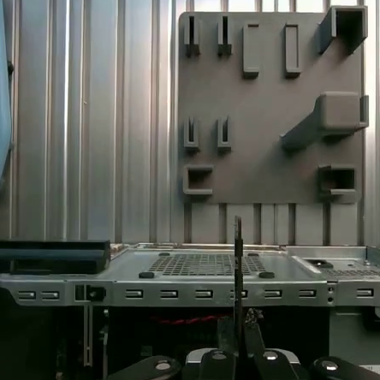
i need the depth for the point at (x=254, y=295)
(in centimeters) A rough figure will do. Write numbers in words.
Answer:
twenty-one centimetres
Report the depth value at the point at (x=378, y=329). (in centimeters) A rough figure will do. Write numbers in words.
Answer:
twenty-two centimetres
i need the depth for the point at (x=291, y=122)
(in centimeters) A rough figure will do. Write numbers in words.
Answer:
thirty-seven centimetres
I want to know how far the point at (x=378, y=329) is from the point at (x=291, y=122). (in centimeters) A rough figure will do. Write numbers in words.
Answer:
twenty-three centimetres
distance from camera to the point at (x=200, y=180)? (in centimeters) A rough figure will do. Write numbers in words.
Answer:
thirty-seven centimetres
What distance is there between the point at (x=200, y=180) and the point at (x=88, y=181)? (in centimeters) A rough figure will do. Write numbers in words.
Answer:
thirteen centimetres
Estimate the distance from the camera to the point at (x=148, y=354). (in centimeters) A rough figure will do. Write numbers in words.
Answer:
thirty-seven centimetres
